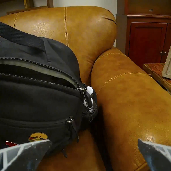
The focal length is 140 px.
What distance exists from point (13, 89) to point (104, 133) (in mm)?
329

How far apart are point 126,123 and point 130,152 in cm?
7.8

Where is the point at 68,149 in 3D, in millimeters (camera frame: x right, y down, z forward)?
(-60, 212, 443)

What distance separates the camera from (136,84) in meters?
0.471

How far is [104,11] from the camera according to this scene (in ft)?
2.722

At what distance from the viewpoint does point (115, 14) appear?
1.716 m

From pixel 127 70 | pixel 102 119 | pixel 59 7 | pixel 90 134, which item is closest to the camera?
pixel 102 119

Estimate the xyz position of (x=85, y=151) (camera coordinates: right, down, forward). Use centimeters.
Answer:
(-0.1, 21.5, 43.3)

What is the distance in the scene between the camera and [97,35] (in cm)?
79.2

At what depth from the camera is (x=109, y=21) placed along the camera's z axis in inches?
32.27

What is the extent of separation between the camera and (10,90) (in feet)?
0.617

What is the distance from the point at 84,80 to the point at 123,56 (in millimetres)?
252

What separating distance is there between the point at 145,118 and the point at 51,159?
12.35 inches

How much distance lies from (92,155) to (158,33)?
58.61 inches

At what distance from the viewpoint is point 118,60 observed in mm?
698

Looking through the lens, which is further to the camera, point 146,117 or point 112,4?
point 112,4

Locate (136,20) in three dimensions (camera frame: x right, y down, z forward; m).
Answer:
(0.499, -0.656, 1.374)

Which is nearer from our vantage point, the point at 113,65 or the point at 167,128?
the point at 167,128

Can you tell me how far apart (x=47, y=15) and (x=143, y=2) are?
1400 mm

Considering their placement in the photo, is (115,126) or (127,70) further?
(127,70)

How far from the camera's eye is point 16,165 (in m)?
0.069

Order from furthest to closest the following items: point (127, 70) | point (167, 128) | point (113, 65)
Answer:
point (113, 65) > point (127, 70) > point (167, 128)

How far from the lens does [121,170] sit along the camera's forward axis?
1.038ft
